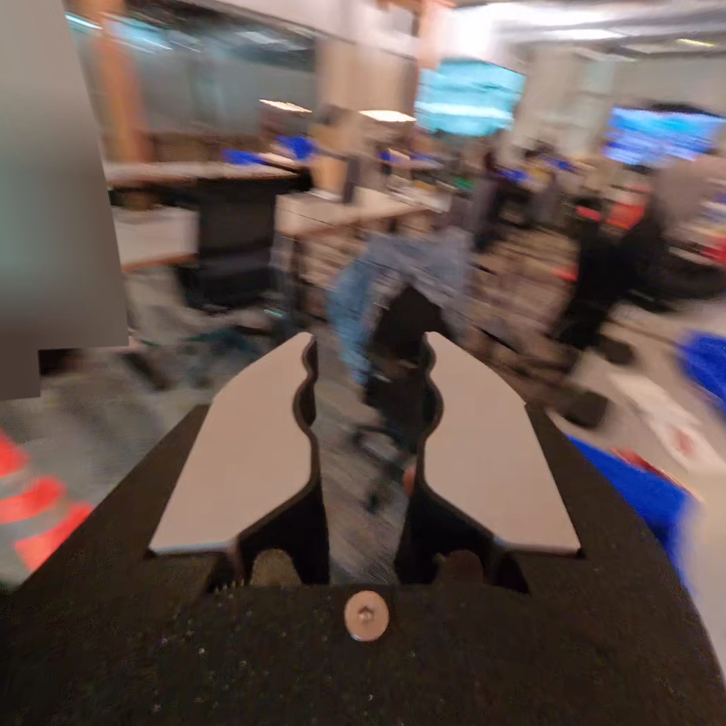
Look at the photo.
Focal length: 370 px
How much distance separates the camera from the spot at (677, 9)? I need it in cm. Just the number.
419.0
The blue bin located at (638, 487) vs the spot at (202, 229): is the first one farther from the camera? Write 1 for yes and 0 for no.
0
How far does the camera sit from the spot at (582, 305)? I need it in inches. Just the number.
70.1
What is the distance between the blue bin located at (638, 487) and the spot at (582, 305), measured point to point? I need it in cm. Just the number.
127.7
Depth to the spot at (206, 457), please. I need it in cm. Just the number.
7.9
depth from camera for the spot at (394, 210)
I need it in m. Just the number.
2.807
